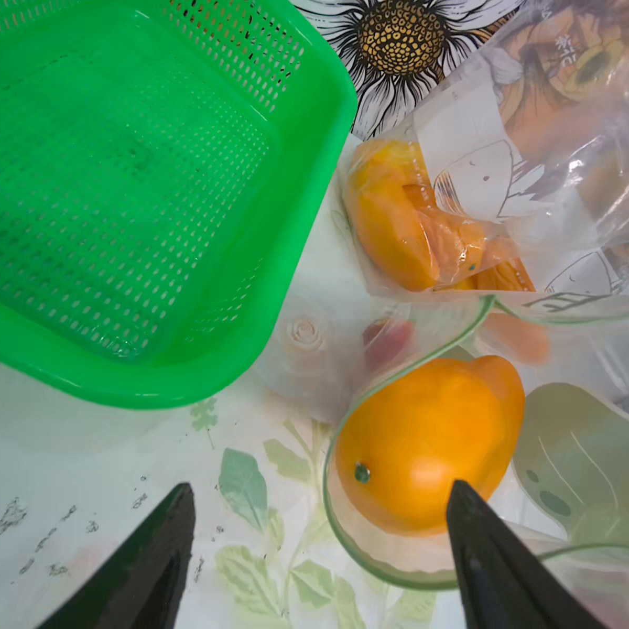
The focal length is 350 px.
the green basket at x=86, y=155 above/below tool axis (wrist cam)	Up by 6.1 cm
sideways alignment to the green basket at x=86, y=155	Left by 17.8 cm
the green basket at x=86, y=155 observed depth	26.3 cm
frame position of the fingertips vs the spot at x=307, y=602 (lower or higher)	Higher
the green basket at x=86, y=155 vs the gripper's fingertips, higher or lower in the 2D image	Higher
